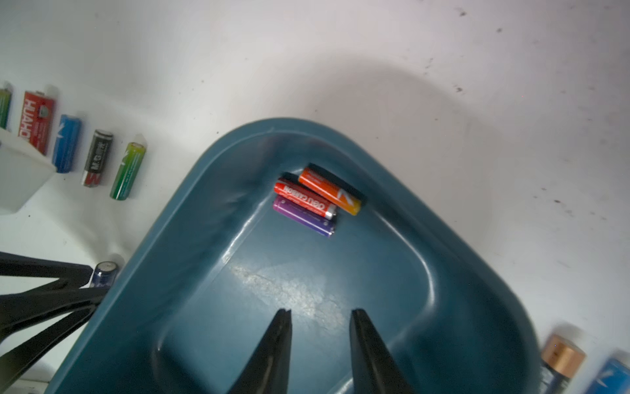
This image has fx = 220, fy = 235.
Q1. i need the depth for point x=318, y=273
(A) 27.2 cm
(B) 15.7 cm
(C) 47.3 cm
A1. B

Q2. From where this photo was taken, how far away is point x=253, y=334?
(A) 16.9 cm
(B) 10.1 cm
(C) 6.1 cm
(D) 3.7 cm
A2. A

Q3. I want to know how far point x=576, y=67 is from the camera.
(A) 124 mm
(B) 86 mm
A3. A

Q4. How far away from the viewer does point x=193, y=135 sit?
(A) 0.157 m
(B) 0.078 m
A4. A

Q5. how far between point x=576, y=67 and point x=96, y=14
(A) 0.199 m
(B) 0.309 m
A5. B

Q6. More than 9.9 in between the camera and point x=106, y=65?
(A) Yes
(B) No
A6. B

